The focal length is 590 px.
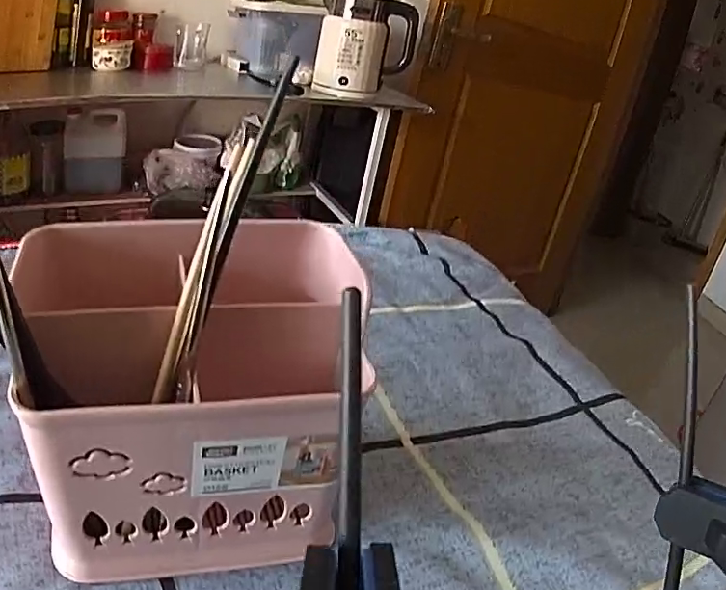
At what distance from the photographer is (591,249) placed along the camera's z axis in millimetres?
3005

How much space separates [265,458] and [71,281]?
12.5cm

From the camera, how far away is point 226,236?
0.748 feet

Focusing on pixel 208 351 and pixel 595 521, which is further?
pixel 595 521

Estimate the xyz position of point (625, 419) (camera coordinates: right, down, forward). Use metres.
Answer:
(0.214, 0.094, 0.441)

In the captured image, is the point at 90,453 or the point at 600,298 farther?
the point at 600,298

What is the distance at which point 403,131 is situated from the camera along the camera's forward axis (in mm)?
1480

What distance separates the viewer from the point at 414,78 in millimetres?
1410

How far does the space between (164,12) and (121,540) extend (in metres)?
1.483

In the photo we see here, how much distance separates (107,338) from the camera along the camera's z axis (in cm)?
23.1

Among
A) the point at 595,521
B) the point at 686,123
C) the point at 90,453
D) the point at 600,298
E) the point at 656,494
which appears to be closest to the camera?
the point at 90,453

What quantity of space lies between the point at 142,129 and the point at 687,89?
317.6 cm

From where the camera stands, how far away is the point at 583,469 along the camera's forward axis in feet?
1.252

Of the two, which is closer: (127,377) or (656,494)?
(127,377)

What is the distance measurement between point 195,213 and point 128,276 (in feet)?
3.630

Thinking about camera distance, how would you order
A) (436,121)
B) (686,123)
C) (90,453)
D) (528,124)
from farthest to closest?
(686,123), (528,124), (436,121), (90,453)

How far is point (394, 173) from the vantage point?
1.537 metres

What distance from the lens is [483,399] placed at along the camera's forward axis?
1.398 ft

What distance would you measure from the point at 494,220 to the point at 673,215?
97.94 inches

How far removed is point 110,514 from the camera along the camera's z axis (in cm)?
22.8

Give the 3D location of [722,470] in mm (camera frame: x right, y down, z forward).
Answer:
(687, 300, 939)

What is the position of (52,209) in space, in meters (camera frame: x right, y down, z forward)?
(-0.792, -0.251, 1.383)

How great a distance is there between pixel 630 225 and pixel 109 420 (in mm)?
3626
